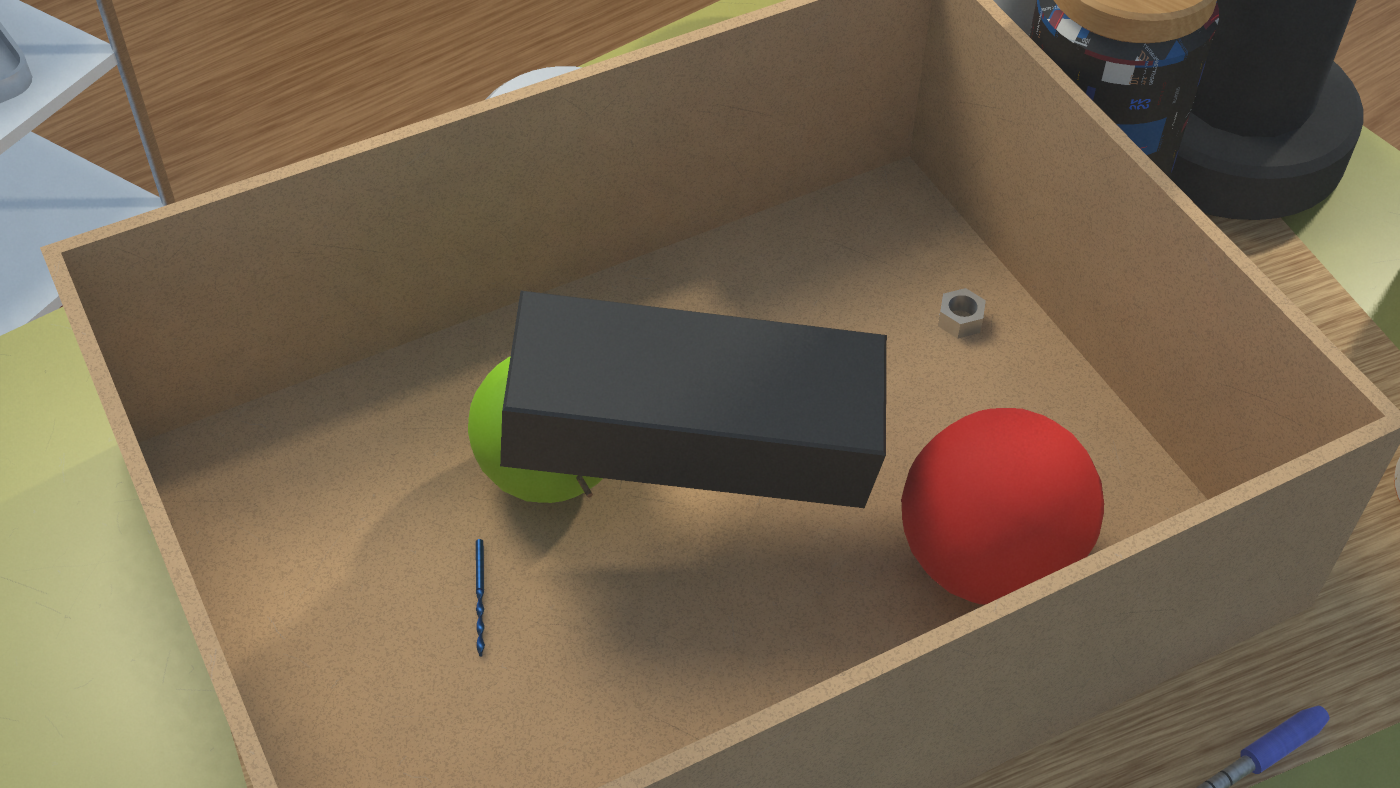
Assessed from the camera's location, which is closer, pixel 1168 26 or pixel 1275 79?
pixel 1168 26

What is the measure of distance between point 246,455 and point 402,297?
0.310ft

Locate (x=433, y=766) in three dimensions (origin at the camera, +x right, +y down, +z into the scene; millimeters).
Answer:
(-99, 138, 640)

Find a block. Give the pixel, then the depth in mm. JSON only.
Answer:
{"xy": [695, 400], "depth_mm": 627}

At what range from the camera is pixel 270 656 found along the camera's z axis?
66.8cm

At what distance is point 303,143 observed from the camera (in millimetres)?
2018

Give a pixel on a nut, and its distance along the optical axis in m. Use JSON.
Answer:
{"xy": [962, 304], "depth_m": 0.782}

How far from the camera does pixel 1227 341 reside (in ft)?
2.189

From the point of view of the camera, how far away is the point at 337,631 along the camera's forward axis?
676 millimetres

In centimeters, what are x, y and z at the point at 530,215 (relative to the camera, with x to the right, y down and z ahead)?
(-7.4, -7.8, 75.0)

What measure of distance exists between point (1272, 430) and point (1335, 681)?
0.334ft

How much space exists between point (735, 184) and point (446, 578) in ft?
0.772

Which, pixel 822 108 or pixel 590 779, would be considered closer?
pixel 590 779

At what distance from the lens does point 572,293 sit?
0.790 metres

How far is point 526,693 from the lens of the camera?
66.0cm

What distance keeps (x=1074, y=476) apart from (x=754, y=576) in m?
0.136

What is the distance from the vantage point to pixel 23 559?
0.699 m

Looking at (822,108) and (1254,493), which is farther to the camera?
(822,108)

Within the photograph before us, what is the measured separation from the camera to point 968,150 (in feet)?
2.608
